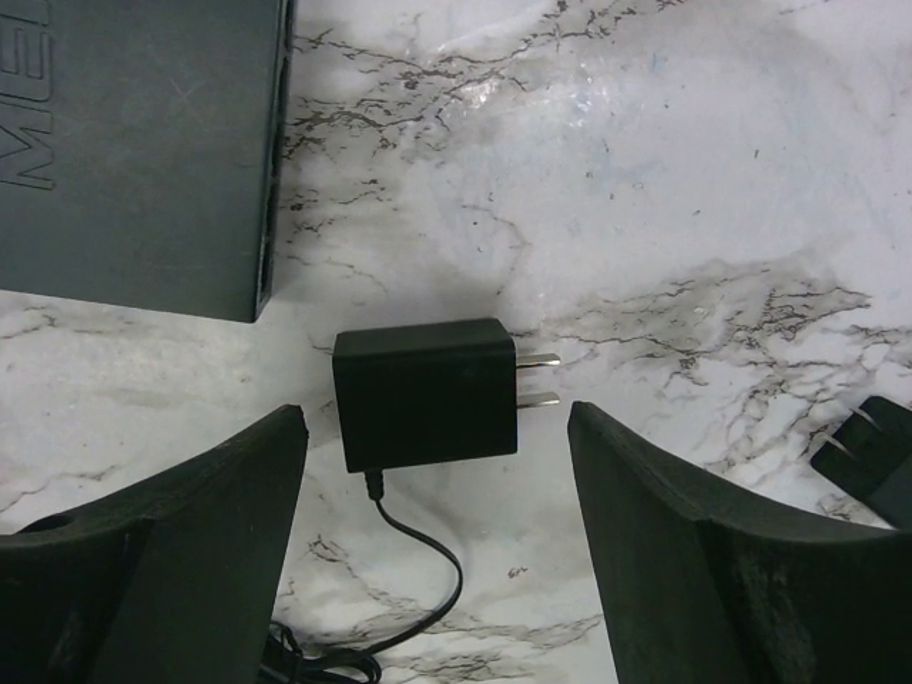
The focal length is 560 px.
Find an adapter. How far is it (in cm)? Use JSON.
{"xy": [425, 394], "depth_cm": 14.9}
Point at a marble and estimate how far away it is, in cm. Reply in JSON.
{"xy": [684, 184], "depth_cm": 16.7}
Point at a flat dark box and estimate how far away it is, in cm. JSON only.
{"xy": [136, 157], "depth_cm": 12.1}
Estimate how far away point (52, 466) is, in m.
0.17
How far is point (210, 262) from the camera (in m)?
0.13
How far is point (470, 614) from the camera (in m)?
0.21
